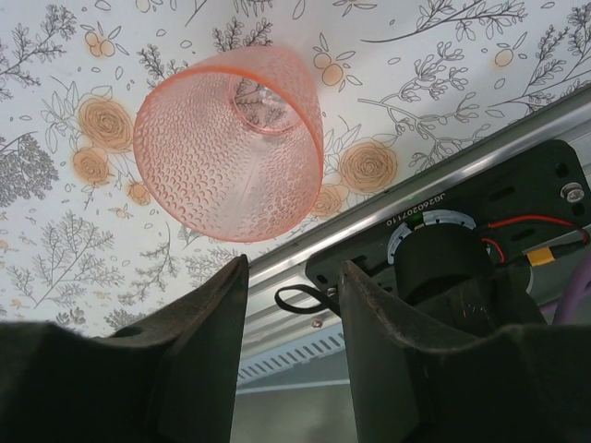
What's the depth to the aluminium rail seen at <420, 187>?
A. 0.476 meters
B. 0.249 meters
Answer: B
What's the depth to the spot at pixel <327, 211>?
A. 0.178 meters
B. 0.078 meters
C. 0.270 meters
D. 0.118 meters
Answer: C
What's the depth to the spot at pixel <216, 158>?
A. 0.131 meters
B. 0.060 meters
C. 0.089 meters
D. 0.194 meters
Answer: D
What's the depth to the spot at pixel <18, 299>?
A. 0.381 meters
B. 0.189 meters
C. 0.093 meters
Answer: A
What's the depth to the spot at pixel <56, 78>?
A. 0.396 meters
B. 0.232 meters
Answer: B
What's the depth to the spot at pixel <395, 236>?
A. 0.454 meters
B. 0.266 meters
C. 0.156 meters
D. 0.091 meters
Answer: B
